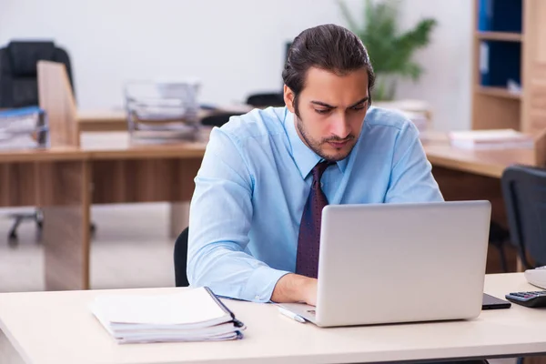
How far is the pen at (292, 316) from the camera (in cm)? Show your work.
Edges: (278, 308), (306, 322)
True span across the view ~ 5.8 cm
Span in pixels = sqrt((306 - 278)**2 + (322 - 308)**2) = 31 px
Focal length ~ 1380 px
Depth = focal length * true span / span in pixels = 1380 * 5.8 / 31 = 258.2 cm
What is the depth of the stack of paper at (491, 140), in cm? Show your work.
Edges: (450, 140), (530, 137)
True span across the view ~ 34.0 cm
Span in pixels = sqrt((530 - 450)**2 + (140 - 137)**2) = 80 px
Depth = focal length * true span / span in pixels = 1380 * 34.0 / 80 = 586.5 cm
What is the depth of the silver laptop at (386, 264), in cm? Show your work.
Edges: (280, 304), (482, 298)
True span across the view ~ 34.8 cm
Span in pixels = sqrt((482 - 280)**2 + (304 - 298)**2) = 202 px
Depth = focal length * true span / span in pixels = 1380 * 34.8 / 202 = 237.7 cm
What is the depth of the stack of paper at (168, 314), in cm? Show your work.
Edges: (96, 317), (233, 313)
True span across the view ~ 23.6 cm
Span in pixels = sqrt((233 - 96)**2 + (317 - 313)**2) = 137 px
Depth = focal length * true span / span in pixels = 1380 * 23.6 / 137 = 237.7 cm
